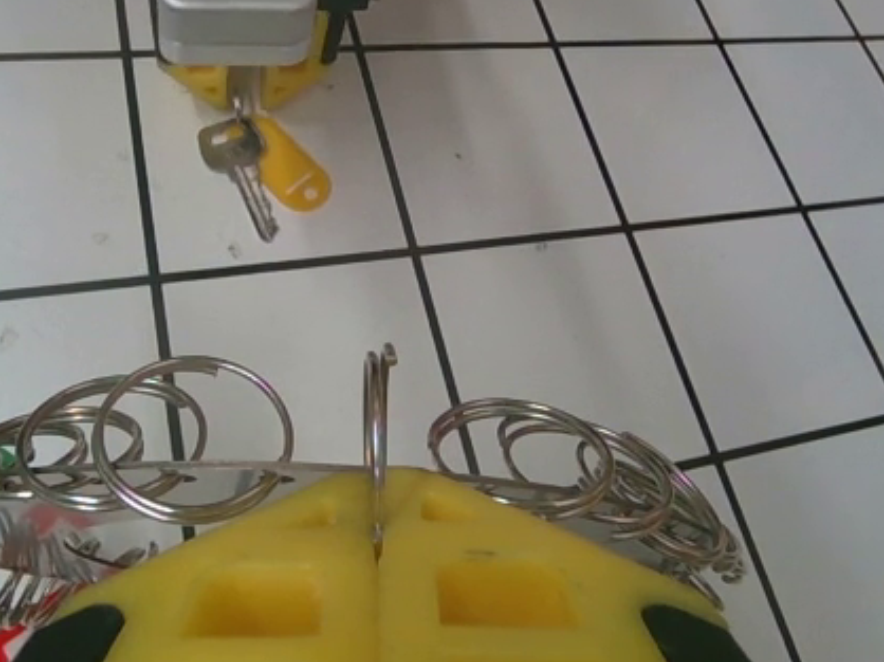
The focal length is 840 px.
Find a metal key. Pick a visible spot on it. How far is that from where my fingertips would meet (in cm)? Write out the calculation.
Where the fingertips would meet: pixel (379, 520), depth ≈ 9.3 cm
Metal key: pixel (231, 144), depth ≈ 32.6 cm
Ahead = object depth − fingertip depth = 32.6 − 9.3 = 23.3 cm
Right of the fingertips ≈ -5.3 cm
Down from the fingertips ≈ -6.1 cm
Total distance = √(ahead² + right² + down²) = √(23.3² + (-5.3)² + (-6.1)²) = 24.7 cm
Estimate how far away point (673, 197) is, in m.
0.376
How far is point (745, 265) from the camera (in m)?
0.369
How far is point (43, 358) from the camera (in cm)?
27.3
